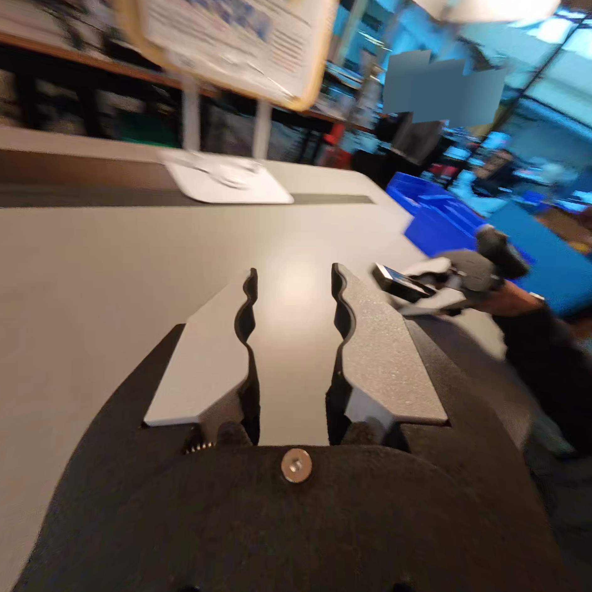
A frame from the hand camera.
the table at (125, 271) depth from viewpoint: 11.8 in
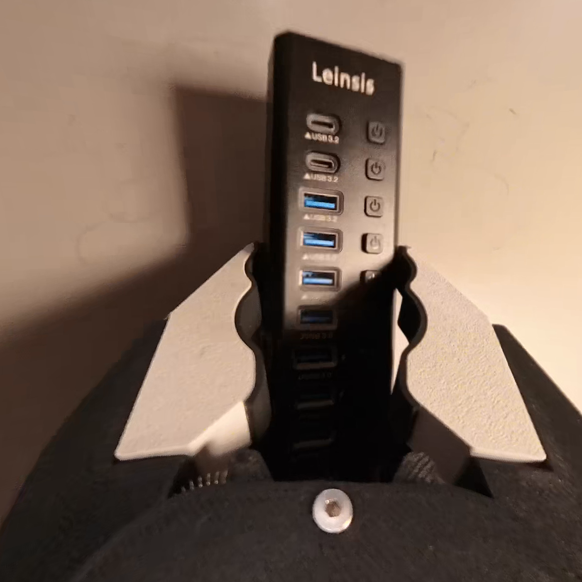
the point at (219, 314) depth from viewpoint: 3.9 in
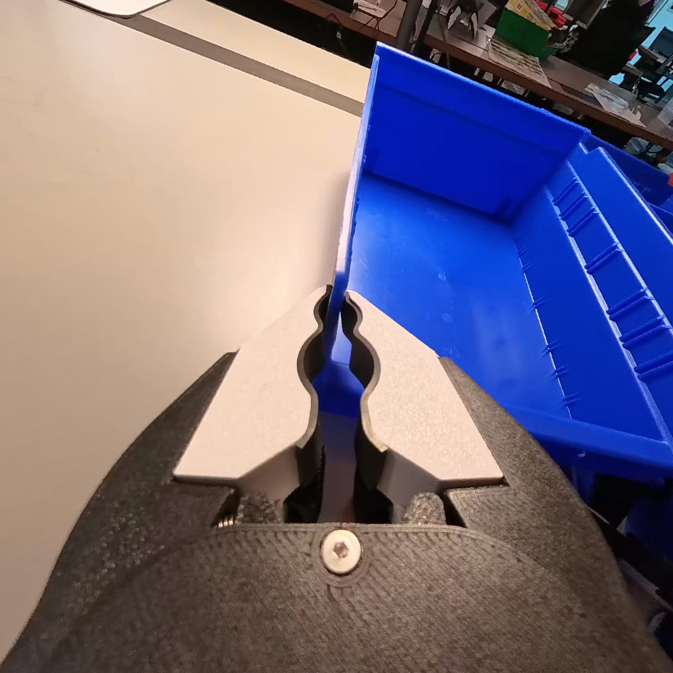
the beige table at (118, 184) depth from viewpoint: 9.5 in
